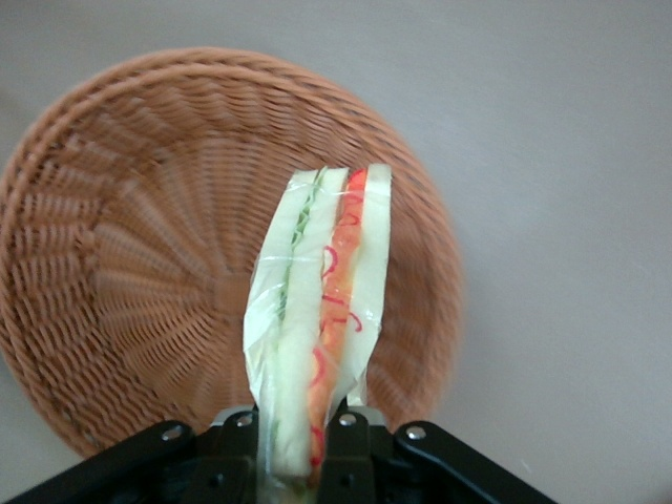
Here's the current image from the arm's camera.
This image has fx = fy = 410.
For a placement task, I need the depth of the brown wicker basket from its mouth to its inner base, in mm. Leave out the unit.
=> 44
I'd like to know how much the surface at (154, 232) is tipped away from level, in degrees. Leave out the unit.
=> 3
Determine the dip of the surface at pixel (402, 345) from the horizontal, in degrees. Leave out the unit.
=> 56
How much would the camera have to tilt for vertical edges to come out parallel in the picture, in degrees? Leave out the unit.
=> 78
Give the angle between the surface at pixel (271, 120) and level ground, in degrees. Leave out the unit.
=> 56
